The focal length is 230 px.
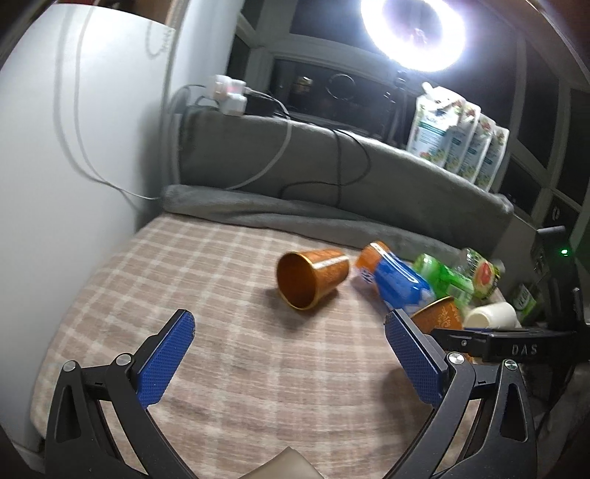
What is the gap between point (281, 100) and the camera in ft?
3.296

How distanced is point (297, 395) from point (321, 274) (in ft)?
0.440

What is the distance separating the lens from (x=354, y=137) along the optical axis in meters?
0.371

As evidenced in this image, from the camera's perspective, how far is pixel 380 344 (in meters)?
0.249

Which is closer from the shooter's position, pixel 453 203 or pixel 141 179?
pixel 141 179

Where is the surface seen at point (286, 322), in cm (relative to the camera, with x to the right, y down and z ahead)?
(-0.5, 9.1, 25.7)

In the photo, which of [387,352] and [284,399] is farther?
[387,352]

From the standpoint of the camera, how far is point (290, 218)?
41.3 cm

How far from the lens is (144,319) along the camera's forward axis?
0.207 m

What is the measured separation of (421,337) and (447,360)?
18mm

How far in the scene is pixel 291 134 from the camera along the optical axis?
371 millimetres

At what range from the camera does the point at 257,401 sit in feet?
0.555

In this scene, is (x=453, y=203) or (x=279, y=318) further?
(x=453, y=203)

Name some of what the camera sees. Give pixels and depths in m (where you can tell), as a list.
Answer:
- white wall (74, 147)
- blue bottle (396, 280): 0.280 m
- green bottle (443, 276): 0.306 m
- grapefruit-label bottle (479, 271): 0.324 m
- white cup (490, 315)
- grey cushion (332, 173): 0.401 m

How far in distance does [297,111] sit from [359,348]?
1138 millimetres

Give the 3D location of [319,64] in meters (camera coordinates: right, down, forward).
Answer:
(0.142, -0.893, 0.855)

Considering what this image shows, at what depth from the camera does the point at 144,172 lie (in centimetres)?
37.6

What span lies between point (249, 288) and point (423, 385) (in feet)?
0.819
